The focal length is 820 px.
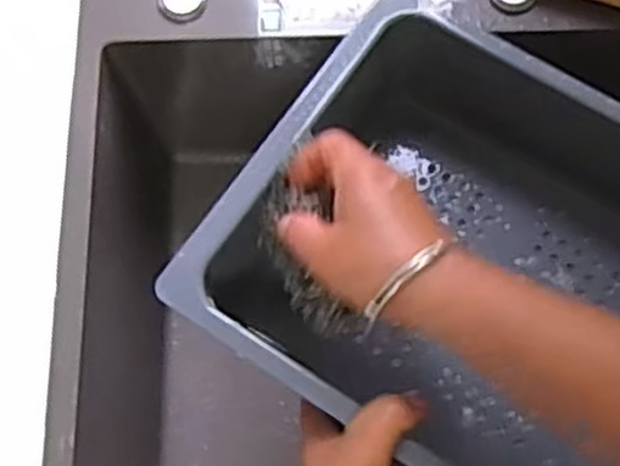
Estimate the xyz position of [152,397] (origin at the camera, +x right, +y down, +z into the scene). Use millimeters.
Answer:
(-141, 148, 743)

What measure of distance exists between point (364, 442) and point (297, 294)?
96 mm

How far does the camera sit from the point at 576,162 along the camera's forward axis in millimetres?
552

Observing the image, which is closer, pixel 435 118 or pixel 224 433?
pixel 435 118

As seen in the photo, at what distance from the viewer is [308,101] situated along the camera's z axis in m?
0.50

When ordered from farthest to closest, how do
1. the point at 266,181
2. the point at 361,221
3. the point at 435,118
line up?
the point at 435,118
the point at 266,181
the point at 361,221

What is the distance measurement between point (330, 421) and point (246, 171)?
150 millimetres

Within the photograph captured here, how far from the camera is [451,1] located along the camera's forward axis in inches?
25.06

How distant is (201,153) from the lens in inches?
33.54

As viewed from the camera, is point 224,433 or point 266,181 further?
point 224,433

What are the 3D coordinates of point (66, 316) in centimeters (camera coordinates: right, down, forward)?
(-17.1, 5.9, 58.3)

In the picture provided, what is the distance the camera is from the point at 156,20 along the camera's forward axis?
2.133ft

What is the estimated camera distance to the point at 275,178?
1.571 feet

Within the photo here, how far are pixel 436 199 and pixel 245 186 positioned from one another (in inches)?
5.98

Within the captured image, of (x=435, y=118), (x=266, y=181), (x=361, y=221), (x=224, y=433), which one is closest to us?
(x=361, y=221)

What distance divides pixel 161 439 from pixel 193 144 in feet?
0.97

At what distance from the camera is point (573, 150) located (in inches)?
21.71

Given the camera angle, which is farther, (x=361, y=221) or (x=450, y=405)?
(x=450, y=405)

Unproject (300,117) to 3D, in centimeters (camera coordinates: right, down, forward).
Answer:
(-0.5, -6.9, 49.1)

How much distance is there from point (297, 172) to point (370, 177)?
0.07 meters

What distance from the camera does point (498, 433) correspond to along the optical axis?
49.2 cm

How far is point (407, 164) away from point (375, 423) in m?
0.22

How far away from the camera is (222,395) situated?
30.43 inches
